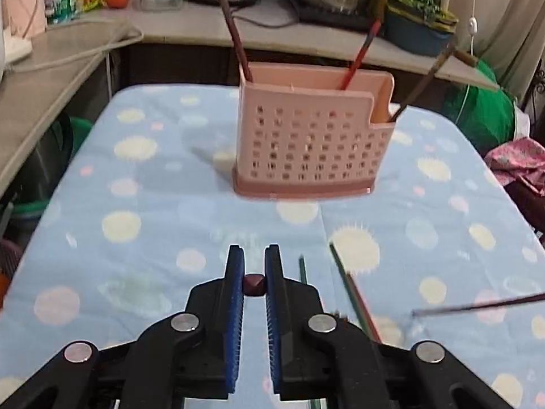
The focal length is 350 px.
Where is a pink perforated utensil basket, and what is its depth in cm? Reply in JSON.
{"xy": [308, 137], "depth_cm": 37.6}
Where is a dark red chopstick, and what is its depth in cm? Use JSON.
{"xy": [374, 30], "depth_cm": 37.7}
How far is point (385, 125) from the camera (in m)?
0.381
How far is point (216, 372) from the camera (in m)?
0.064
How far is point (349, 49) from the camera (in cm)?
83.1
